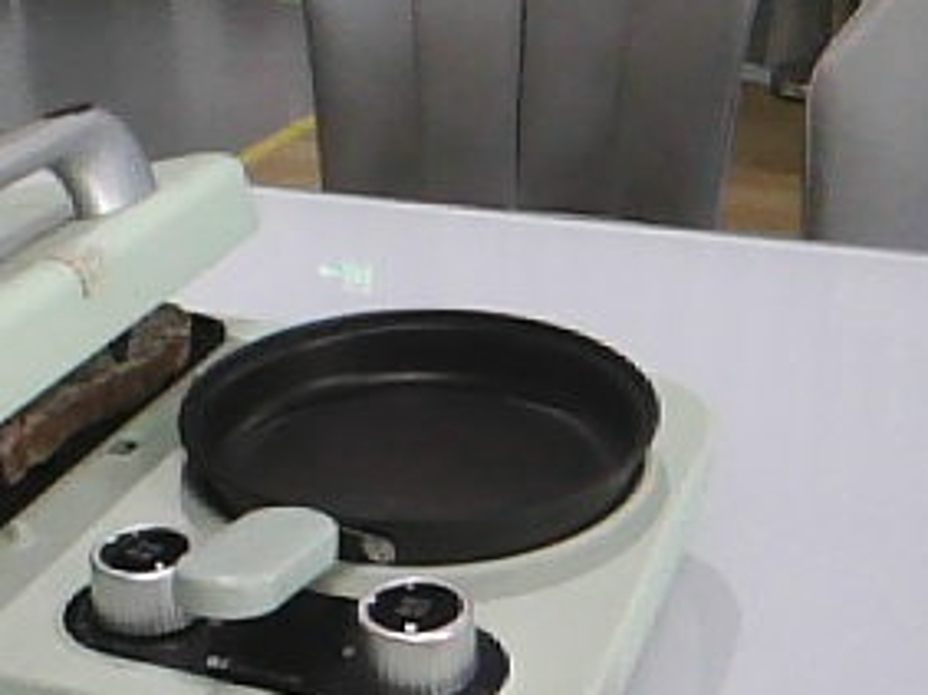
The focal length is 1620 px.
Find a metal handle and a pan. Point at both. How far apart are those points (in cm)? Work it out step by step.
Metal handle: pixel (87, 143), depth: about 55.7 cm
Pan: pixel (452, 433), depth: about 58.3 cm
Offset across the image: about 16.2 cm
Depth offset = 58.3 - 55.7 = 2.6 cm
Distance = sqrt(offset across the image^2 + depth offset^2) = sqrt(16.2^2 + 2.6^2) = 16.4 cm
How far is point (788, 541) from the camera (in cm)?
61.7
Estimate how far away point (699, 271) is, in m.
0.878
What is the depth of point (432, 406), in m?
0.602
